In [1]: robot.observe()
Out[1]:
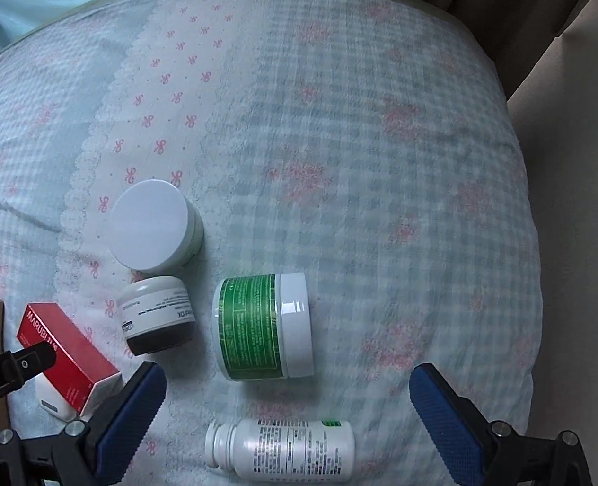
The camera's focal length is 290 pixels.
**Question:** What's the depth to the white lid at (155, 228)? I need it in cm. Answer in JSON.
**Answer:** {"result_cm": 18.2}

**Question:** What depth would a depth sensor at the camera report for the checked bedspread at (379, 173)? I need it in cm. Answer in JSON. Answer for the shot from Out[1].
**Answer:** {"result_cm": 23.8}

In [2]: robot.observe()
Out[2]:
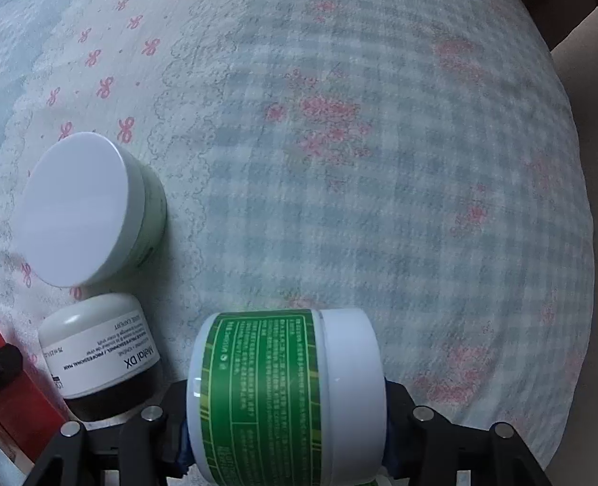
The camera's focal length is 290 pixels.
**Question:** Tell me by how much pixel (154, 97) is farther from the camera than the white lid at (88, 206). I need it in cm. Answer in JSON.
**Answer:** {"result_cm": 4.0}

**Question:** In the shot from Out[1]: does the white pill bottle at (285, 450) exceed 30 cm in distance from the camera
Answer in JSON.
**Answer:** {"result": false}

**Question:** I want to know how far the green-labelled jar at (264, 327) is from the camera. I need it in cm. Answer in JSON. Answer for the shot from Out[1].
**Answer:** {"result_cm": 14.6}

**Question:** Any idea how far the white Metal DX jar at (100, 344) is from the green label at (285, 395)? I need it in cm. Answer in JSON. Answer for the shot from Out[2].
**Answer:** {"result_cm": 7.0}

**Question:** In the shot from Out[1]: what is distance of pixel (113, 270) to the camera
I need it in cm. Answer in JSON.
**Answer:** {"result_cm": 20.8}

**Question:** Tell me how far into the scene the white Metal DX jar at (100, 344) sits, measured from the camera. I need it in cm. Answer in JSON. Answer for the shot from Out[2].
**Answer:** {"result_cm": 8.3}

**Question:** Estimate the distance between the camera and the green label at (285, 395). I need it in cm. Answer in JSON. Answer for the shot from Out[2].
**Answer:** {"result_cm": 6.9}

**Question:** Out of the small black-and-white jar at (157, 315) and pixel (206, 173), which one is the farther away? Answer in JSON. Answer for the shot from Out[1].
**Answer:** {"result": "pixel (206, 173)"}

